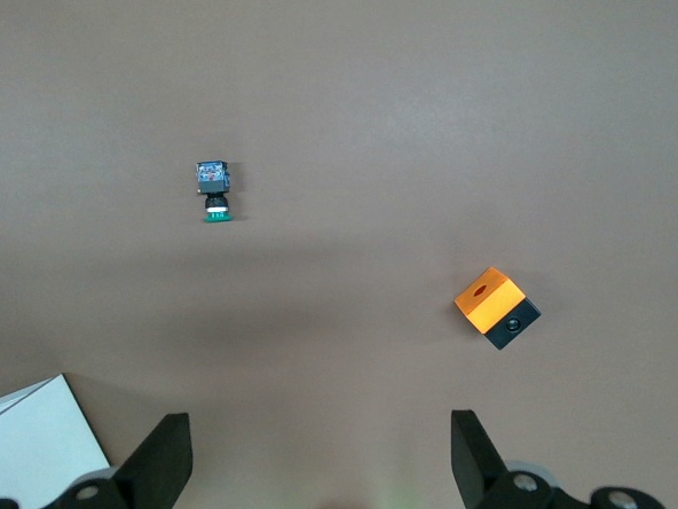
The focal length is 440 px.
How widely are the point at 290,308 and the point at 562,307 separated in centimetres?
39.2

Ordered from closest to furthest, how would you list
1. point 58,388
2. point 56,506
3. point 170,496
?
point 56,506
point 170,496
point 58,388

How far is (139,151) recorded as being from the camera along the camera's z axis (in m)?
0.61

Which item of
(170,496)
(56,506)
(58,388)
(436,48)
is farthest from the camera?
(58,388)

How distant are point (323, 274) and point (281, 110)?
229 millimetres

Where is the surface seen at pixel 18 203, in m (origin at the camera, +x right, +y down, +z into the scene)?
(-0.447, -0.071, 0.626)

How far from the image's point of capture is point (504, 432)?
666mm

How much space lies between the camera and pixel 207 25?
1.881 ft

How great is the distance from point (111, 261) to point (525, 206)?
0.59 meters

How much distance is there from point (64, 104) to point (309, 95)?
0.33 m

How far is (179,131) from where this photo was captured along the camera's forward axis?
600 mm

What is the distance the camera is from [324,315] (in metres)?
0.64

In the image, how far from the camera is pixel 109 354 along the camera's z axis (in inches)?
26.13

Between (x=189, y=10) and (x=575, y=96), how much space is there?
0.51 metres

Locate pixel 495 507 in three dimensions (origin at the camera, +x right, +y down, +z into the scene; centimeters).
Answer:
(3.4, 5.6, 9.5)

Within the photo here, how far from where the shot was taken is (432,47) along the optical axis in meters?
0.57

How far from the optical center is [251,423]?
678 mm

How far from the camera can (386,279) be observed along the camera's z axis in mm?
628

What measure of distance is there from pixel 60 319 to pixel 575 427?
0.79m

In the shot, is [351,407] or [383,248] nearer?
[383,248]

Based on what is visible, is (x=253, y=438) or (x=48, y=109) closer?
(x=48, y=109)

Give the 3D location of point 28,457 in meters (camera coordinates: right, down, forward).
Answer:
(-0.391, 0.256, 0.561)
